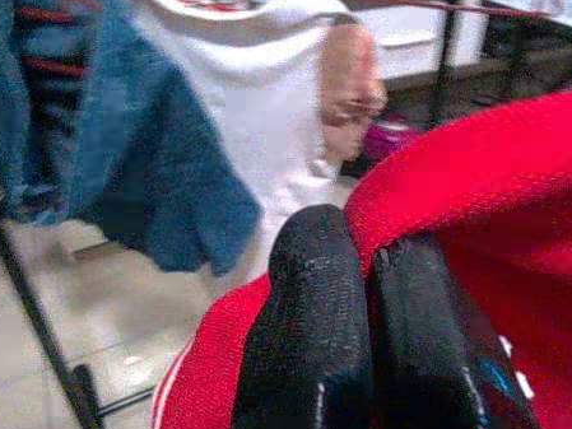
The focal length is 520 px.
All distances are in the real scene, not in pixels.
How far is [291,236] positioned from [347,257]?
11mm

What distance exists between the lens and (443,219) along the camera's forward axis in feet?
0.246

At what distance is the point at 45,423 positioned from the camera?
0.961m

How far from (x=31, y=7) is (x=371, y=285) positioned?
59.3 cm

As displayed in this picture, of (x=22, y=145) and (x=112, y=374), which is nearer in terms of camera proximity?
(x=22, y=145)

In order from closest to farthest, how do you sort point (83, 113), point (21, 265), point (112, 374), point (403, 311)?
1. point (403, 311)
2. point (83, 113)
3. point (21, 265)
4. point (112, 374)

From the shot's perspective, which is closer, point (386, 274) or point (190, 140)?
point (386, 274)

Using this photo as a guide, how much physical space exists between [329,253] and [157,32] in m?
0.640

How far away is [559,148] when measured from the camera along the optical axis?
2.94 inches

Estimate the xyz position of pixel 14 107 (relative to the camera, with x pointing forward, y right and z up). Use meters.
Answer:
(0.534, -0.274, 0.109)

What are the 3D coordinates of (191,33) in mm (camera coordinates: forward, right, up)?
(629, -114, 221)

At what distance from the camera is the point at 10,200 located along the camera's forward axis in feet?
1.769

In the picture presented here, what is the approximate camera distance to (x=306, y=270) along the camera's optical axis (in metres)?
0.070

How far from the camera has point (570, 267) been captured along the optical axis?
95 mm

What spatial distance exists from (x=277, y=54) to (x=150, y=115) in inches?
6.88

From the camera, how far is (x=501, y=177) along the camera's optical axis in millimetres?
75

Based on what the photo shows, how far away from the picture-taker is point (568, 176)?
0.243 feet

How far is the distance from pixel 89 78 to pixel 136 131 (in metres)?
0.068

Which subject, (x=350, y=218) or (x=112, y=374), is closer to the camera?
(x=350, y=218)

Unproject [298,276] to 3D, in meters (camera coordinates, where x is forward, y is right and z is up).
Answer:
(0.070, 0.002, -0.008)

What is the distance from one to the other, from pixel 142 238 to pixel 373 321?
706 millimetres

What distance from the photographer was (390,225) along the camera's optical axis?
0.076 m

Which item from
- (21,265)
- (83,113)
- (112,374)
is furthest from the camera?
(112,374)
